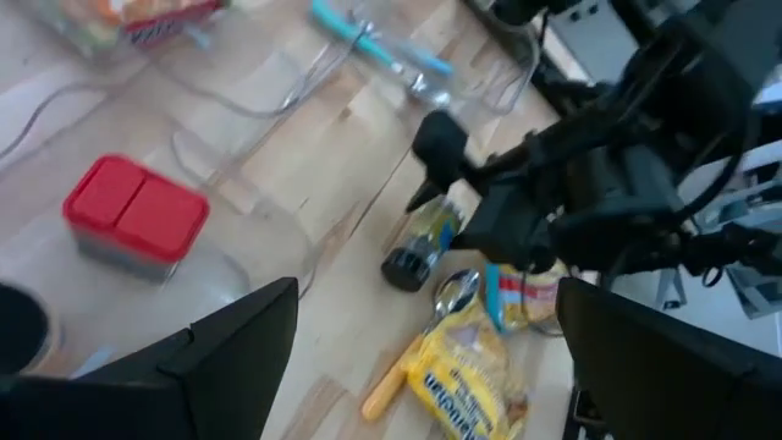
toward the red lid located at x=142, y=213, the camera-relative depth direction for the black lid located at x=406, y=268: closer
In the frame, the black lid located at x=406, y=268 relative to the red lid located at x=142, y=213 is on the right.
